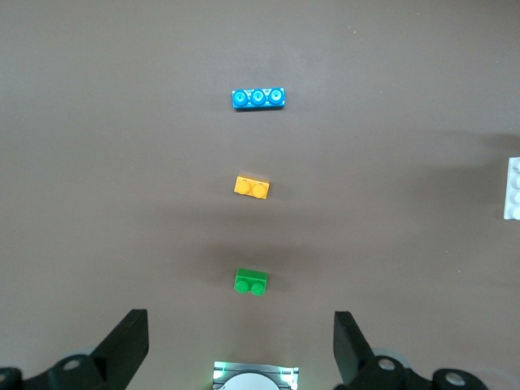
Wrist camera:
(1) Compared with the yellow block @ (246, 186), does the green brick @ (252, 280) have more room between it and the photo's bottom edge?
Solution: no
(2) If the photo is cropped starting at the upper edge, would the blue three-stud brick @ (261, 97) be removed before the yellow block @ (246, 186)?
Solution: yes
